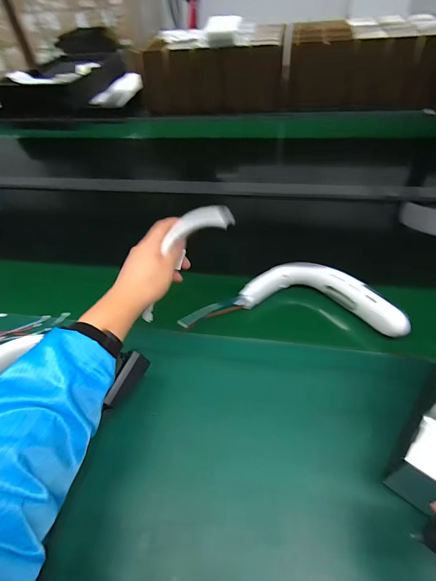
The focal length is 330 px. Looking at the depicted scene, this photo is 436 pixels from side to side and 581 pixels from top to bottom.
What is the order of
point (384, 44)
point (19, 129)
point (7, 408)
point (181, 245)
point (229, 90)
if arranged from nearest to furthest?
point (7, 408), point (181, 245), point (384, 44), point (229, 90), point (19, 129)

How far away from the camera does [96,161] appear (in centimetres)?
141.4

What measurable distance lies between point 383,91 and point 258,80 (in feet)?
1.293

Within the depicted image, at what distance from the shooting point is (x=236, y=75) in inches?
42.00

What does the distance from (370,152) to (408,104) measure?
0.560 ft

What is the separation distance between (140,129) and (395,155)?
914mm

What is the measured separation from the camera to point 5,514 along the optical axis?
23.0cm

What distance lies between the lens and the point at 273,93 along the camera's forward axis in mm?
1105

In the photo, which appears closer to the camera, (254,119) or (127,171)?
(254,119)

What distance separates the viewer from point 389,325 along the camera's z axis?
0.459m

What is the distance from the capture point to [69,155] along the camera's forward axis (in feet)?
4.580

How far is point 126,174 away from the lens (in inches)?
56.24

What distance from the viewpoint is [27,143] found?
4.404 ft

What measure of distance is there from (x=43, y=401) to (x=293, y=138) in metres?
1.197

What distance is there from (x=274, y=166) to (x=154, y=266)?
100.5 cm

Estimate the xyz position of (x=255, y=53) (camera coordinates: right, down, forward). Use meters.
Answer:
(0.118, -0.736, 1.018)

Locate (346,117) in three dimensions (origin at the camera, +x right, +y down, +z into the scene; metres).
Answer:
(0.432, -0.584, 1.106)

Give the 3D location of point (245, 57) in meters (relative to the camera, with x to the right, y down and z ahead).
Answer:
(0.087, -0.730, 1.030)

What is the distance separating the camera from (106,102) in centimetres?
116.4

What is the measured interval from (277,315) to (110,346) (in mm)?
330

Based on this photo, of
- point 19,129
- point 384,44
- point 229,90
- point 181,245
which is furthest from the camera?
point 19,129

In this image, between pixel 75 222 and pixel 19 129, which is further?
pixel 19 129

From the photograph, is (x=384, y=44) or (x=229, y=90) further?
(x=229, y=90)
